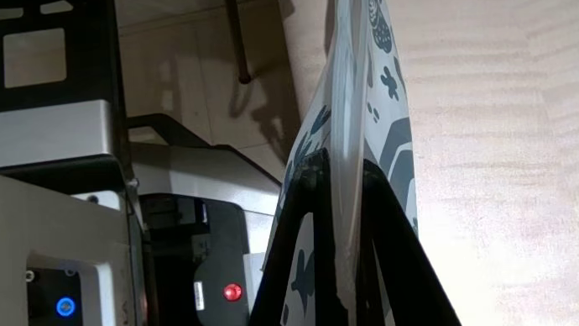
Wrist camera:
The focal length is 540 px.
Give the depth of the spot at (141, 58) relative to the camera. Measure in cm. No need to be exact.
about 117 centimeters
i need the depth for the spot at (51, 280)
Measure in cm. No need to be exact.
about 49 centimeters
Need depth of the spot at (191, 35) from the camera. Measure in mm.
about 1171 millimeters
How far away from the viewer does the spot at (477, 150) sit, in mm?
about 300 millimeters
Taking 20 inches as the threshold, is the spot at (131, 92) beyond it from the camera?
yes
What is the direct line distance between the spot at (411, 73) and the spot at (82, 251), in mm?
about 256 millimeters
